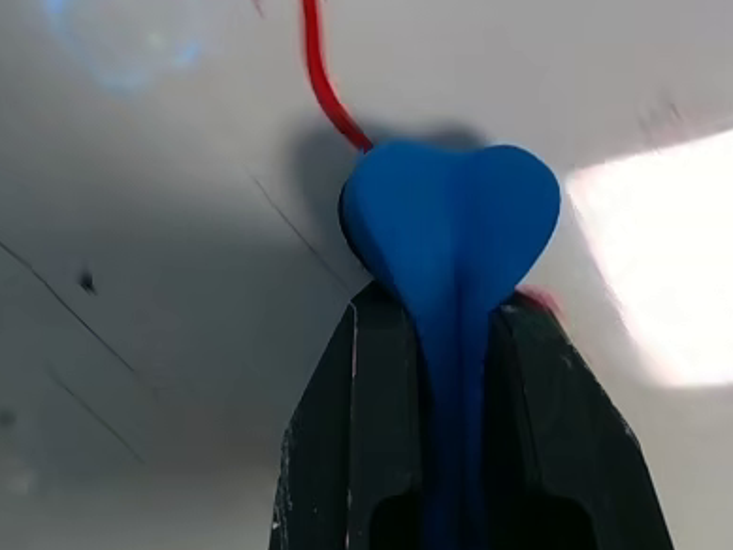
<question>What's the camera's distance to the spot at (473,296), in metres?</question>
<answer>Roughly 0.104 metres from the viewpoint.</answer>
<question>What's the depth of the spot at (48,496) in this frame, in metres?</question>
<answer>The spot at (48,496) sits about 0.129 metres away.</answer>
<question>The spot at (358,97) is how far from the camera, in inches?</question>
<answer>About 4.6 inches from the camera.</answer>
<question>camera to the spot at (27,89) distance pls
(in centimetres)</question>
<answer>It's roughly 11.4 centimetres from the lens.</answer>
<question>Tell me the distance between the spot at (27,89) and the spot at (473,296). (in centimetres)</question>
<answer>They're about 7.5 centimetres apart.</answer>
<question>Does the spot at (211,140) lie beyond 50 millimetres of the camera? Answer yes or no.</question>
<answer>Yes.</answer>
